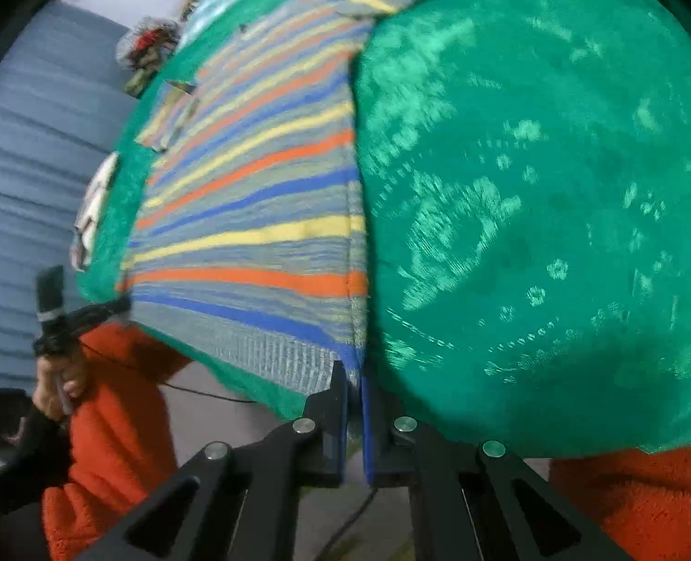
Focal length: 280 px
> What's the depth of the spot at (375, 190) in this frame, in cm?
13.3 cm.
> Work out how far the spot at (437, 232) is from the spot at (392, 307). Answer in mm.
37 mm.
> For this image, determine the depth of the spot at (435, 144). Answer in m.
0.120 m.
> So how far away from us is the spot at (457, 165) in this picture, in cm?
11.3 cm.
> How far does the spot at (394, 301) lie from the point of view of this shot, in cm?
11.9 cm.
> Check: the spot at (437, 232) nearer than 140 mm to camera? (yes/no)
Yes.
